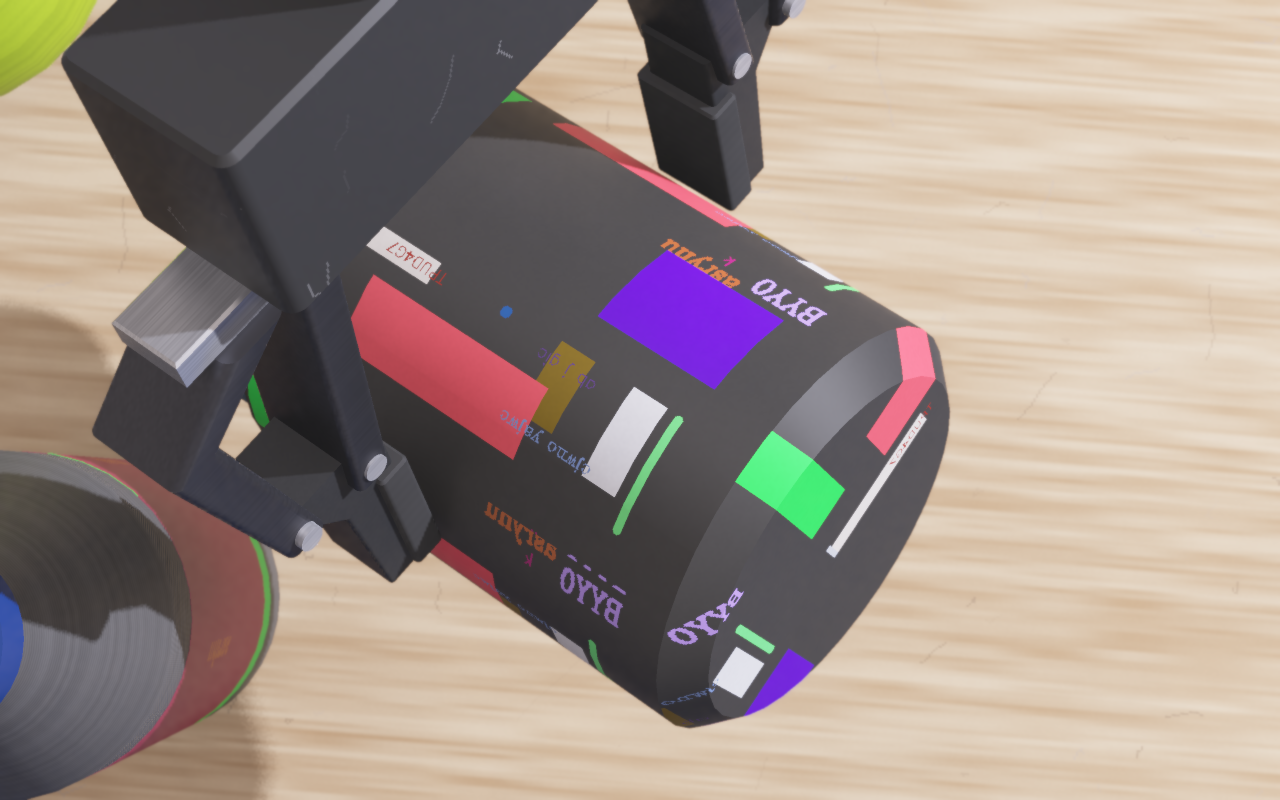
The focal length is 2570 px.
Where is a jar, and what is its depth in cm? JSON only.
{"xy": [642, 414], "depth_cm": 40.6}
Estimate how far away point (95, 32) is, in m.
0.332
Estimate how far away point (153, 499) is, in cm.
46.5
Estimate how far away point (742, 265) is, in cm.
42.3
